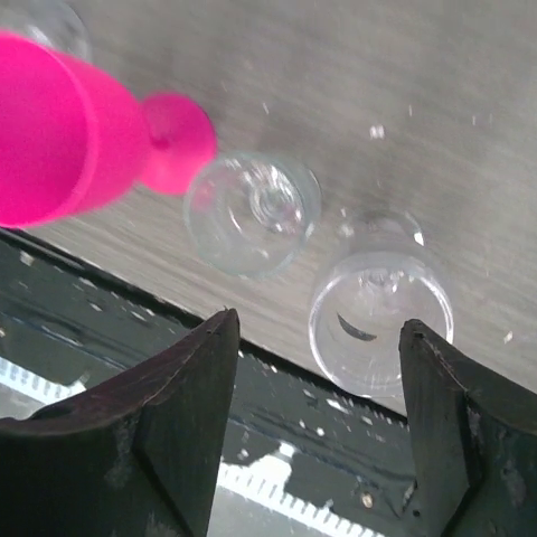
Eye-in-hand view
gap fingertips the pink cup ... 8.2 inches
